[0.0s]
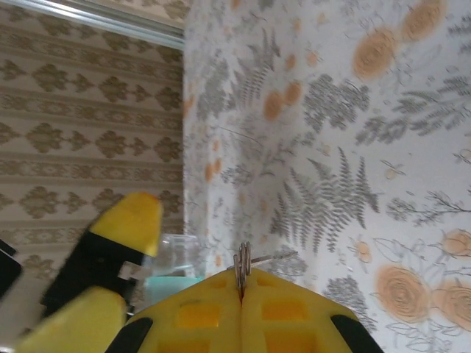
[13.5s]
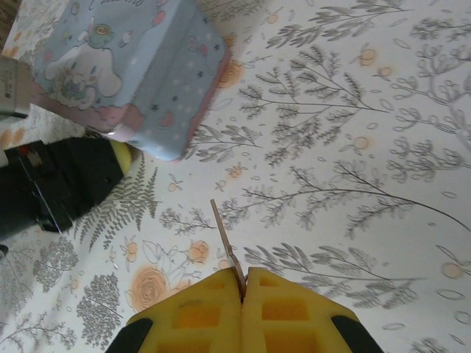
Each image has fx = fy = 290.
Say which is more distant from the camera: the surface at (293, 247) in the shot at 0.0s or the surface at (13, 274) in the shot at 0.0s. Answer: The surface at (293, 247) in the shot at 0.0s
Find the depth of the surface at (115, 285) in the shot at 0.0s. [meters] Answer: 0.228 meters
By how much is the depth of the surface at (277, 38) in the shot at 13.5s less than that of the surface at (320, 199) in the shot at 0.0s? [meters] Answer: 0.038 meters
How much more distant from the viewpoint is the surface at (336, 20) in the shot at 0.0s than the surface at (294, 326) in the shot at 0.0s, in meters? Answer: 0.222 meters
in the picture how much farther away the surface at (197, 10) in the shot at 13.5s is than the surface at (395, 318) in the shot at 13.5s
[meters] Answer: 0.063 meters
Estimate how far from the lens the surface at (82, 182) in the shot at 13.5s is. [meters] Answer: 0.227 meters
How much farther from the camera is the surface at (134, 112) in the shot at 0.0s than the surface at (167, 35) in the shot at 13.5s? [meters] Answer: 0.520 meters
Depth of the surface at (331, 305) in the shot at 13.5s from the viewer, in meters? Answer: 0.068 meters
